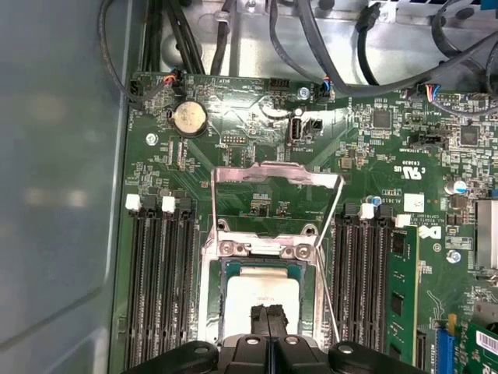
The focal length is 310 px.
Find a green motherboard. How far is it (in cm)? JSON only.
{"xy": [400, 276], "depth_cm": 17.4}
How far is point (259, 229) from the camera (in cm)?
19.2
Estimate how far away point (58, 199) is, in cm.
13.0
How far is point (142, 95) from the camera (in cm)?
19.6
